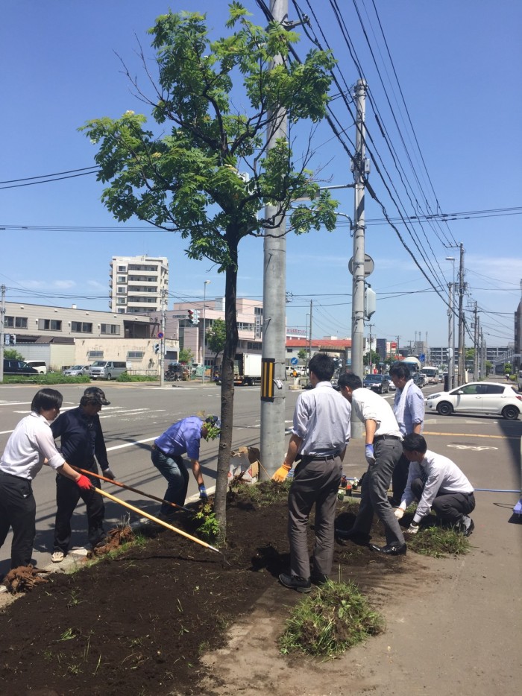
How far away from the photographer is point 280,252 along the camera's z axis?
29.8 feet

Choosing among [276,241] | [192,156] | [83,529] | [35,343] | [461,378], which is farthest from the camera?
[35,343]

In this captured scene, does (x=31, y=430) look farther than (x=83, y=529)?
No

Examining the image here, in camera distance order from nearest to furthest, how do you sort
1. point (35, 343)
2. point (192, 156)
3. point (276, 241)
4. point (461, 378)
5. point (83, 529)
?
point (192, 156) < point (83, 529) < point (276, 241) < point (461, 378) < point (35, 343)

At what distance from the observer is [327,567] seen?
4.64 meters

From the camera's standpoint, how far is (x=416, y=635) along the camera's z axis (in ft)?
12.8

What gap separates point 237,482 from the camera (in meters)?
7.88

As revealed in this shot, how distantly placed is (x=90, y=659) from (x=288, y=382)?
52.7 m

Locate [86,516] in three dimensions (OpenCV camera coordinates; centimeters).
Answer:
(-233, 225, 773)

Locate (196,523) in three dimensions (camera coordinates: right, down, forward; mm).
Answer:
(-626, 1703, 5641)

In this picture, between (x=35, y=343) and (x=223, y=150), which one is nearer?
(x=223, y=150)

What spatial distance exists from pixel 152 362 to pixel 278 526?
60382mm

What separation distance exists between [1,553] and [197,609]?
3.04m

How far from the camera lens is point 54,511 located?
784 centimetres

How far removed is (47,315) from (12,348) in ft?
22.9

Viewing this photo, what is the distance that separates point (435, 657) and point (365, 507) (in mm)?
2274

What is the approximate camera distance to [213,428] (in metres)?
6.15

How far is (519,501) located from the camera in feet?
23.2

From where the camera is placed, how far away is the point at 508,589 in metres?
4.75

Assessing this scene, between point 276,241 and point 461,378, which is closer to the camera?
point 276,241

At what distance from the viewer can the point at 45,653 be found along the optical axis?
137 inches

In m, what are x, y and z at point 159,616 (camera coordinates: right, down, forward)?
(-0.69, 1.82, 3.93)

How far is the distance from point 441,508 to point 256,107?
4585 millimetres
